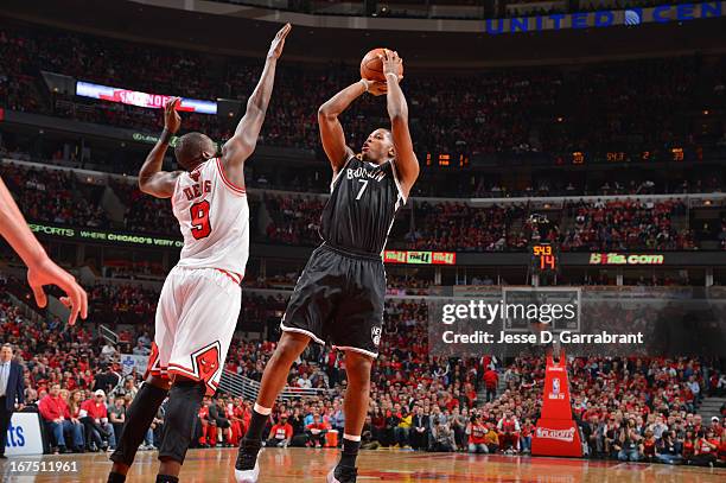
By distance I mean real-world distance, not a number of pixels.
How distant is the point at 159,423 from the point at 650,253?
75.8 ft

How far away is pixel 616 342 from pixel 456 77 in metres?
25.7

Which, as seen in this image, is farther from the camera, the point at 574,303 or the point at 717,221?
the point at 717,221

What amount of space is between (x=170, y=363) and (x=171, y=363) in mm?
11

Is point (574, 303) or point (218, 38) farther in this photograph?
point (218, 38)

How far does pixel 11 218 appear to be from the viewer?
87.7 inches

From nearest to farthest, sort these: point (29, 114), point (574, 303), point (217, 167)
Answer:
1. point (217, 167)
2. point (574, 303)
3. point (29, 114)

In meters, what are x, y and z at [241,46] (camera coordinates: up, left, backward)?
(9.30, 5.81, -41.69)

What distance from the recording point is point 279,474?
977 cm

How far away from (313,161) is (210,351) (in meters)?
34.8

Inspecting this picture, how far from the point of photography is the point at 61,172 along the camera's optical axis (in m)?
35.1

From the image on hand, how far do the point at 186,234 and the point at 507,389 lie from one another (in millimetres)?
19881

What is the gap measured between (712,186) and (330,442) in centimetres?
2316

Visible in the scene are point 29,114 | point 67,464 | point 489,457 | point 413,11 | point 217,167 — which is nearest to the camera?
point 217,167

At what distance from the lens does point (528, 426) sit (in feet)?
65.4

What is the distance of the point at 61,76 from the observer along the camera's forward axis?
3634 cm

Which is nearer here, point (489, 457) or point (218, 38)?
point (489, 457)

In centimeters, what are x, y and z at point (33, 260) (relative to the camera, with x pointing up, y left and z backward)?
(-5, 87, -231)

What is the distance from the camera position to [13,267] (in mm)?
31922

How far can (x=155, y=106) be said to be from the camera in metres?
38.0

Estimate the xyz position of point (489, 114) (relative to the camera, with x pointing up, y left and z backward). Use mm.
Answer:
(6005, -5977, -41250)

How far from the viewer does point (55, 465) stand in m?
10.8

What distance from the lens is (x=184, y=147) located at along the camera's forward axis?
17.1 ft
